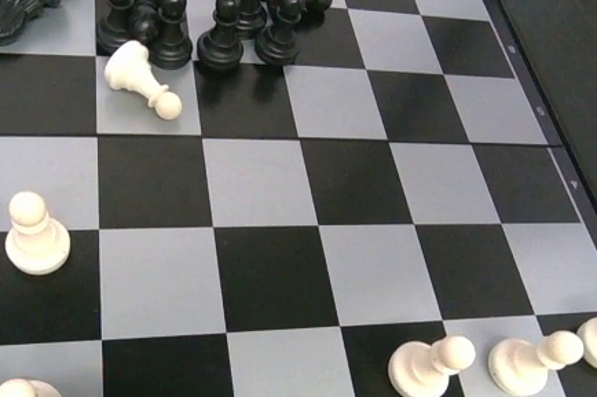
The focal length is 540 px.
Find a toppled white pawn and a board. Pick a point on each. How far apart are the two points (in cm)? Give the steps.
Toppled white pawn: pixel (420, 366), depth ≈ 13.6 cm
Board: pixel (362, 199), depth ≈ 16.6 cm
Difference in the image plane ≈ 4.7 cm
Depth difference = 16.6 - 13.6 = 3.0 cm
Total distance = sqrt(difference in the image plane^2 + depth difference^2) = sqrt(4.7^2 + 3.0^2) = 5.6 cm
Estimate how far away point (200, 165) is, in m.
0.16
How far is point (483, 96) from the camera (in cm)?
19.8
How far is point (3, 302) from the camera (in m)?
0.13
